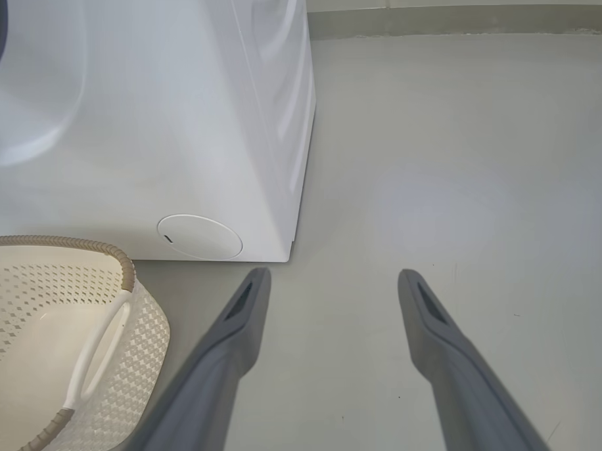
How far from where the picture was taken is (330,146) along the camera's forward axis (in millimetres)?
610

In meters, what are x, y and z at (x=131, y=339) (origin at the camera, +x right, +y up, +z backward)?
(-0.171, -0.117, -0.334)

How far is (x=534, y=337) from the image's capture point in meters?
0.351

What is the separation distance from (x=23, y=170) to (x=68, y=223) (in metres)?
0.093

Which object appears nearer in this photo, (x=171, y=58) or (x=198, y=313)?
(x=171, y=58)

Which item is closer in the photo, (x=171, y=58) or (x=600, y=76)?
(x=171, y=58)

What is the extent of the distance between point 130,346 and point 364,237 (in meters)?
0.321

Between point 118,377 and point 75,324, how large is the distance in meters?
0.198

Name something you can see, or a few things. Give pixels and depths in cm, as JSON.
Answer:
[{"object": "bare-bottomed basket", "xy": [35, 241], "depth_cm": 38.0}, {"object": "washing machine", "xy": [133, 120], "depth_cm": 27.6}]

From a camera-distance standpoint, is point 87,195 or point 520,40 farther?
point 520,40

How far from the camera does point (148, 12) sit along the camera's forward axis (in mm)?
203

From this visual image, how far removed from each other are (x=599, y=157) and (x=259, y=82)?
0.591m

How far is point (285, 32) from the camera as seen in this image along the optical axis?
39.4 centimetres

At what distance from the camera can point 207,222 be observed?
0.383 metres

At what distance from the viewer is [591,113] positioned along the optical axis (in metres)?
0.574

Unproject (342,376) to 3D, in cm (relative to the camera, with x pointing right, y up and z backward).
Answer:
(4.8, -17.4, -36.2)

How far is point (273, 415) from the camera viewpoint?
0.350 meters

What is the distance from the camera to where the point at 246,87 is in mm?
271
